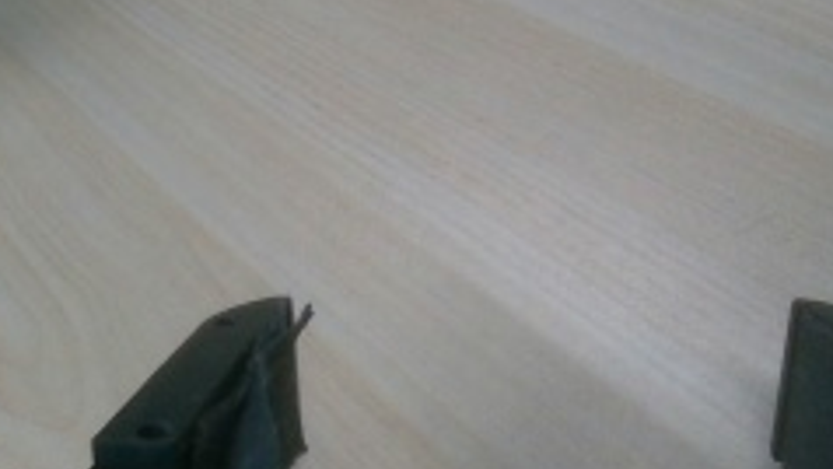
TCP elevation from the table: 2.0 centimeters
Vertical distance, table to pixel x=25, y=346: 0.0 centimeters
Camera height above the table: 12.1 centimeters
